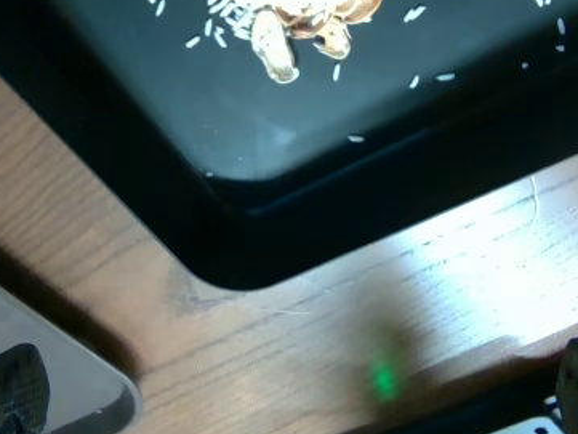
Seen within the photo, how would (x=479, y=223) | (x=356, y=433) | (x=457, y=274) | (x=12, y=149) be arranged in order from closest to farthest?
(x=12, y=149)
(x=479, y=223)
(x=457, y=274)
(x=356, y=433)

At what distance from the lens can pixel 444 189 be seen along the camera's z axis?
19.0 centimetres

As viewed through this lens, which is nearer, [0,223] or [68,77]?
[68,77]

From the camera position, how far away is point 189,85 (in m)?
0.201

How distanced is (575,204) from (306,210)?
0.410 feet

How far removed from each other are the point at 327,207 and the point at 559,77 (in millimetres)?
102

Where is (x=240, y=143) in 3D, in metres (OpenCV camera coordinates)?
(-0.020, -0.031, 0.217)

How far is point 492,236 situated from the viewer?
0.817ft

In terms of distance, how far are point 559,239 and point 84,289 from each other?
9.50 inches

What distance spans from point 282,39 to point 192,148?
0.062 meters

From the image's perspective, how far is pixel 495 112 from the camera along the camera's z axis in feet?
0.655

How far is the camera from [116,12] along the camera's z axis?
0.600ft

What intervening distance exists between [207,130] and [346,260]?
0.314 ft

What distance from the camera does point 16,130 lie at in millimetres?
216

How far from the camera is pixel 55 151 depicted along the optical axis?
222mm

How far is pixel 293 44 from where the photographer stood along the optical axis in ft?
0.622

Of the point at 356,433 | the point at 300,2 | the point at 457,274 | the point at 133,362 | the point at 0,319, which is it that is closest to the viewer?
the point at 300,2

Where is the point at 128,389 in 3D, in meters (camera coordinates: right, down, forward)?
(-0.098, 0.105, 0.321)

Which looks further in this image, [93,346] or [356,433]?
[356,433]

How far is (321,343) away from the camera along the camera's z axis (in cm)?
30.0

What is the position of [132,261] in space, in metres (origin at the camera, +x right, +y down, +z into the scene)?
(-0.079, 0.022, 0.262)

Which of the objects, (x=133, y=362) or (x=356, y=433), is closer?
(x=133, y=362)

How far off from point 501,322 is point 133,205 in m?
0.211
